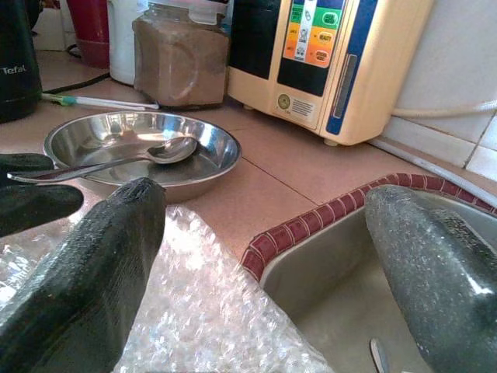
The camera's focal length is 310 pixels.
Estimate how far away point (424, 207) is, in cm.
7.7
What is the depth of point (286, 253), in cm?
23.7
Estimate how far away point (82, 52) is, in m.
0.599
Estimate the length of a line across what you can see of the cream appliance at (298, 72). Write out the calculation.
Physical size ≈ 23.2 cm
Edge pixels: (230, 72), (405, 72)
Apparent size = 405 - 230 = 175 px
